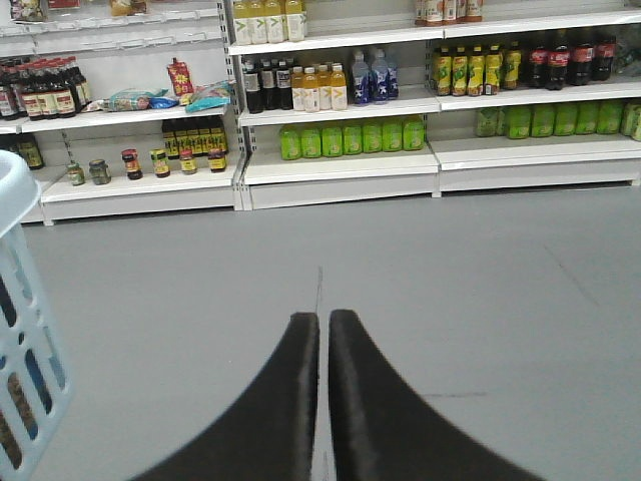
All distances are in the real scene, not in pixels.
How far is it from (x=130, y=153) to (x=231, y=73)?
0.617 metres

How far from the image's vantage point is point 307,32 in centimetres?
234.0

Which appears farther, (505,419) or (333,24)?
(333,24)

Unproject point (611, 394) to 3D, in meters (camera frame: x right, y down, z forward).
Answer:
(0.730, 0.420, 1.246)

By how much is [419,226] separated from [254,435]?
6.700 ft

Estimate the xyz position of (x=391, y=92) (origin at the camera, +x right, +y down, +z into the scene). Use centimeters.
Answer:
(33.0, -60.1, 225.0)

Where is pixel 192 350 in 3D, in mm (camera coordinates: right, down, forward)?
(-380, 379, 1516)

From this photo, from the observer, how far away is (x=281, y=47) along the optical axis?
2.047 m

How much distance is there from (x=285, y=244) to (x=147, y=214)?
77.5 cm

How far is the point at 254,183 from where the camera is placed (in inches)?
89.10

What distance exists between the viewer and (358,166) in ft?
7.472

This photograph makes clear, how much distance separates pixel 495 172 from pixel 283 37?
1.093 meters

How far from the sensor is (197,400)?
1.340 meters

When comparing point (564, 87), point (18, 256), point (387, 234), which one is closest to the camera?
point (18, 256)

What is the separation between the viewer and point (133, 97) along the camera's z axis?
2.259 meters

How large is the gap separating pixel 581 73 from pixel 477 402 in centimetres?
162.2

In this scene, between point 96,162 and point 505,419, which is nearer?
point 505,419

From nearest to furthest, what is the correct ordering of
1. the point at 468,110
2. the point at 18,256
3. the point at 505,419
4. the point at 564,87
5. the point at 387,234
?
the point at 18,256
the point at 505,419
the point at 387,234
the point at 564,87
the point at 468,110

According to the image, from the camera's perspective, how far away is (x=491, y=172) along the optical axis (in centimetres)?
223.2

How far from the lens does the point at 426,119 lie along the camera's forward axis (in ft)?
7.958

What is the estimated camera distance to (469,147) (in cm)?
236.1

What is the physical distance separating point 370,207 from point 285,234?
421 millimetres

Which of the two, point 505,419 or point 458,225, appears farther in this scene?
point 458,225
